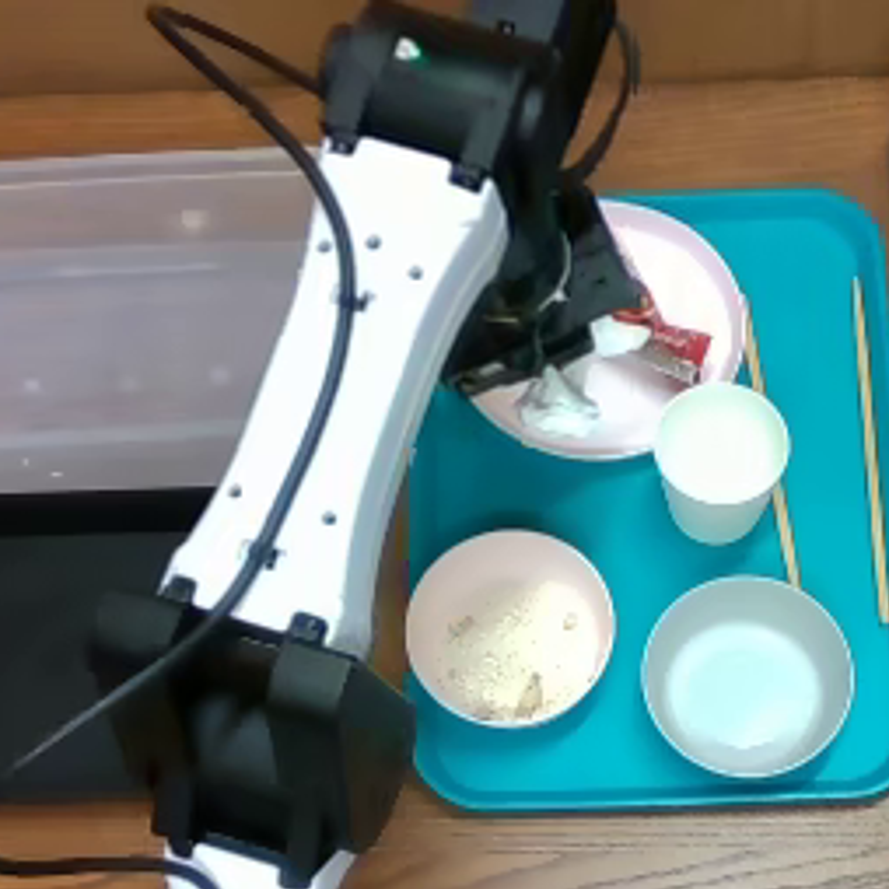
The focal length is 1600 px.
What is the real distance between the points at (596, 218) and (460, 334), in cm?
8.4
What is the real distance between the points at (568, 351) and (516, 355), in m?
0.029
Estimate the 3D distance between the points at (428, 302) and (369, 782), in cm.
17.2
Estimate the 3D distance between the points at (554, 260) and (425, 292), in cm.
15.5
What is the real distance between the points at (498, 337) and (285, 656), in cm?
26.5
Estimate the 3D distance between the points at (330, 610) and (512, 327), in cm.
24.3
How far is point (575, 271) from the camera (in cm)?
74.4
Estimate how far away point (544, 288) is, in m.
0.708
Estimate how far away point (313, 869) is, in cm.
58.8
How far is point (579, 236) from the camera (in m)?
0.748
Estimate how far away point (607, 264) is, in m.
0.743
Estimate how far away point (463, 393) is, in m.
0.757
